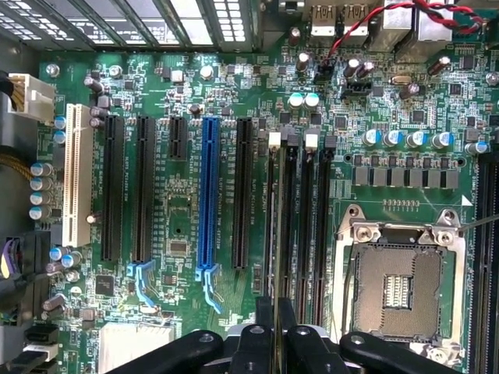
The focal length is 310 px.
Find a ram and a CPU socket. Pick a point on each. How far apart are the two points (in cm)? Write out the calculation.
Ram: pixel (272, 234), depth ≈ 18.8 cm
CPU socket: pixel (401, 289), depth ≈ 18.4 cm
Gap across the image ≈ 8.4 cm
Depth gap = 18.8 - 18.4 = 0.4 cm
Distance = √(gap across the image² + depth gap²) = √(8.4² + 0.4²) = 8.4 cm
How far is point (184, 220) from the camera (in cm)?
19.4
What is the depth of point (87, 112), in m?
0.186
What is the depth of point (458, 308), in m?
0.183
